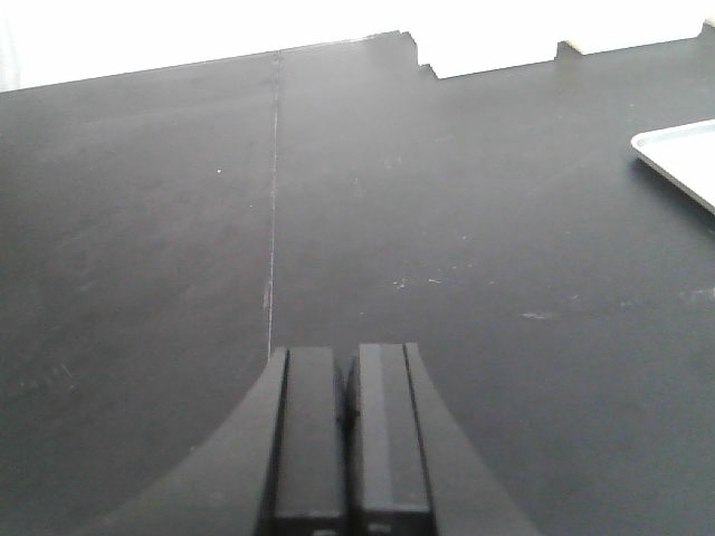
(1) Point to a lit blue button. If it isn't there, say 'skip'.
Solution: skip
